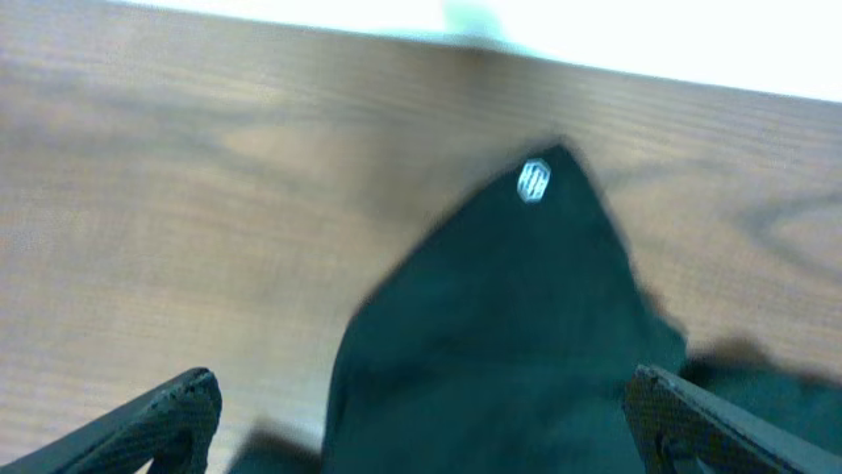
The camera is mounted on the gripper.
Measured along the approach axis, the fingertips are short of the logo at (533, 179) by 0.19 metres.
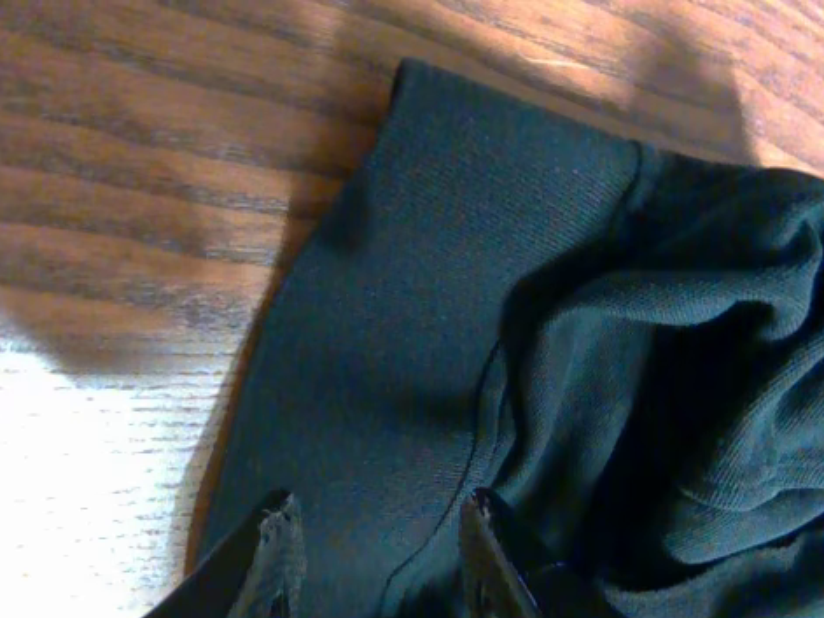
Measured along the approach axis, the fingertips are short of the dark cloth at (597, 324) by 0.05 metres.
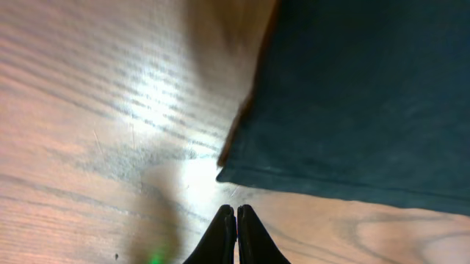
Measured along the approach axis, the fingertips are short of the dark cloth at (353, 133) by 0.08 metres.
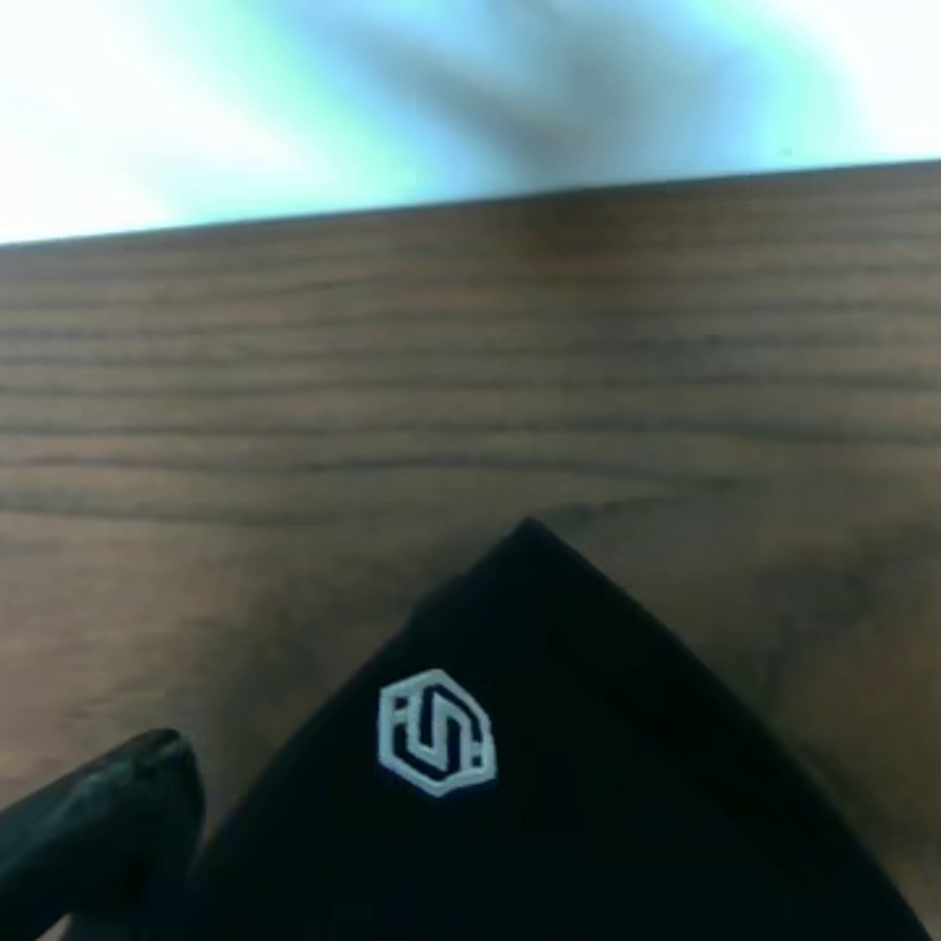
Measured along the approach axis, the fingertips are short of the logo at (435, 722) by 0.02 metres.
